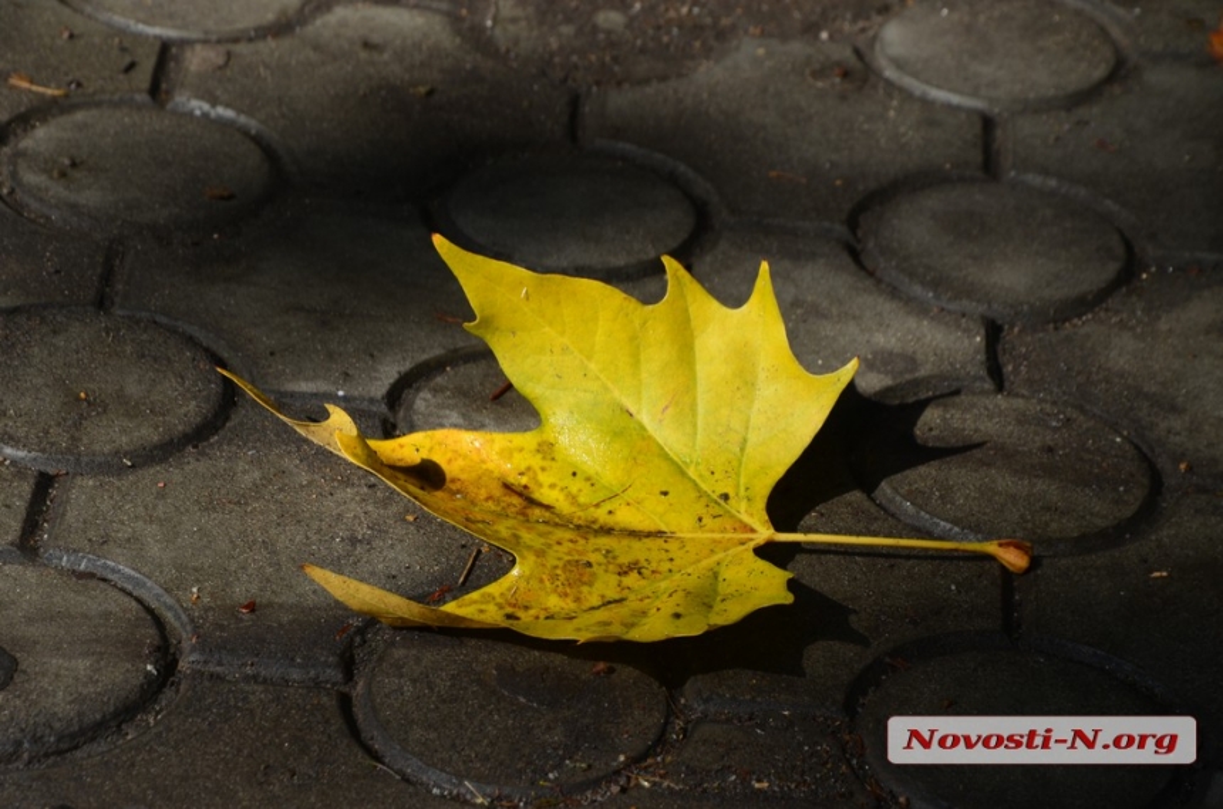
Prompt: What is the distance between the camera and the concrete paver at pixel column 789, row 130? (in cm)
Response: Around 96.3 centimeters

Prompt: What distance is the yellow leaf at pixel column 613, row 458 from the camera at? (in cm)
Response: Around 71.1 centimeters

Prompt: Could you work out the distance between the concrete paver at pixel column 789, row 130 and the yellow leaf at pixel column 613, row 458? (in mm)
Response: Around 295 millimeters

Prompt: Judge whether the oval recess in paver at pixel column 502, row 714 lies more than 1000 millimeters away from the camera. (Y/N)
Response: N

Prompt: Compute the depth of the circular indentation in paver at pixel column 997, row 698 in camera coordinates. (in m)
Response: Around 0.697 meters

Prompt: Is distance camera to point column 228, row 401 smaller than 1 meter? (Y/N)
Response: Y

